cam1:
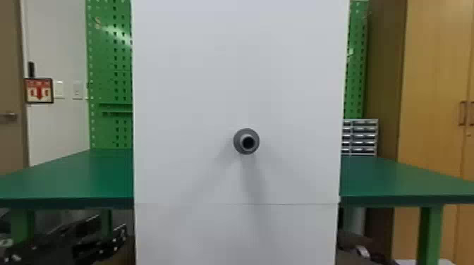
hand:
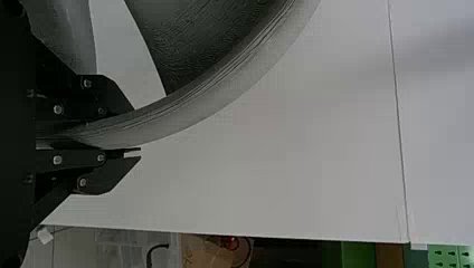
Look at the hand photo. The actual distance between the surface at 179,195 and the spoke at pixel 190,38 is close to thirty-three centimetres.
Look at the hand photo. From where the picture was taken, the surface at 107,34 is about forty-eight centimetres away.
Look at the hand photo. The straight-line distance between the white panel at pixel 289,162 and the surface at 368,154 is eleven centimetres.
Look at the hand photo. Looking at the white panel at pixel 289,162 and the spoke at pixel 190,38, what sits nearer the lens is the spoke.
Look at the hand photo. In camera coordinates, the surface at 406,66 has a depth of thirty-four centimetres.
